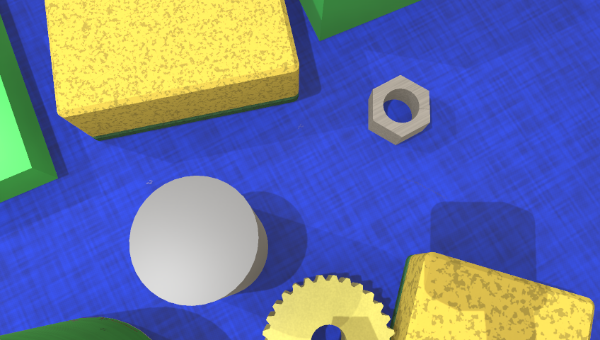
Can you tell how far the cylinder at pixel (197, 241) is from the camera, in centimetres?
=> 15.1
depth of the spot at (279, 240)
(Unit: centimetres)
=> 20.8
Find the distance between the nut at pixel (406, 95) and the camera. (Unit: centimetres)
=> 21.6
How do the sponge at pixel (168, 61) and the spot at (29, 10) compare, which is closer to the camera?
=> sponge at pixel (168, 61)
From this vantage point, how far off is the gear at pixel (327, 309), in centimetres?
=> 18.0
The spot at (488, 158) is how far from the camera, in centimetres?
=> 21.7
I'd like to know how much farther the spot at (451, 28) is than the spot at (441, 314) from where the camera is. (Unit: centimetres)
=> 6.2
